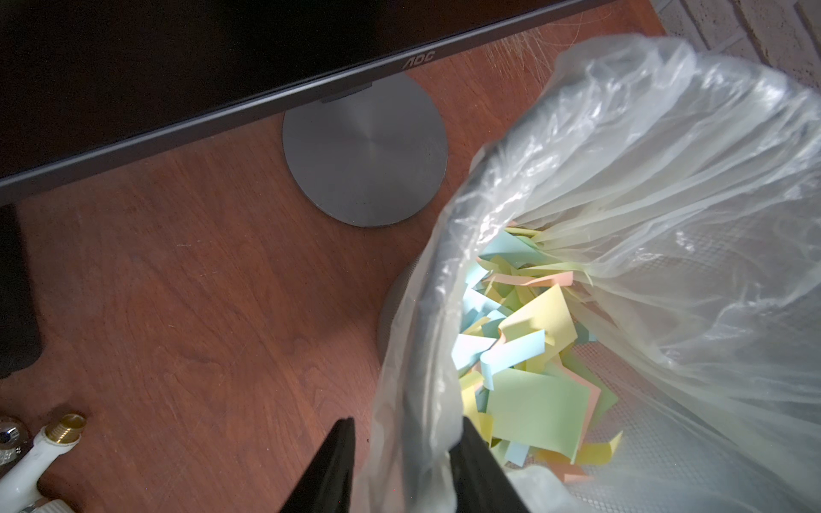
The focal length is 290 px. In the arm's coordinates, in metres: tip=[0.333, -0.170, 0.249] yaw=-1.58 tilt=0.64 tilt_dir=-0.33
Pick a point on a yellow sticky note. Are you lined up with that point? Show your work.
Yellow sticky note: at (545, 314)
Going straight down, the gripper lands at: (406, 421)
Offset right in the image ≈ 0.143 m
Offset up in the image ≈ 0.026 m
Image right, in the arm's axes = (cos(yaw), sin(yaw)) = (cos(-1.58), sin(-1.58)) = (-0.009, -1.000)
Image up, in the arm's axes = (-sin(yaw), cos(yaw)) = (1.000, -0.009)
Move = offset right · image right + offset up · image up = 0.143 · (-0.009, -1.000) + 0.026 · (1.000, -0.009) = (0.025, -0.143) m
Target = tip + move = (0.333, -0.170) + (0.025, -0.143) = (0.358, -0.313) m
Length of the move = √(0.025² + (-0.143)²) = 0.145 m
Lined up (within 0.02 m)? 0.145 ≥ 0.02, so no
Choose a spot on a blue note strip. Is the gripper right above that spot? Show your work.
Blue note strip: at (520, 349)
Going straight down, the gripper lands at: (406, 421)
Offset right in the image ≈ 0.110 m
Offset up in the image ≈ 0.003 m
Image right, in the arm's axes = (cos(yaw), sin(yaw)) = (cos(-1.58), sin(-1.58)) = (-0.009, -1.000)
Image up, in the arm's axes = (-sin(yaw), cos(yaw)) = (1.000, -0.009)
Move = offset right · image right + offset up · image up = 0.110 · (-0.009, -1.000) + 0.003 · (1.000, -0.009) = (0.002, -0.110) m
Target = tip + move = (0.333, -0.170) + (0.002, -0.110) = (0.335, -0.280) m
Length of the move = √(0.002² + (-0.110)²) = 0.110 m
Lined up (within 0.02 m)? 0.110 ≥ 0.02, so no
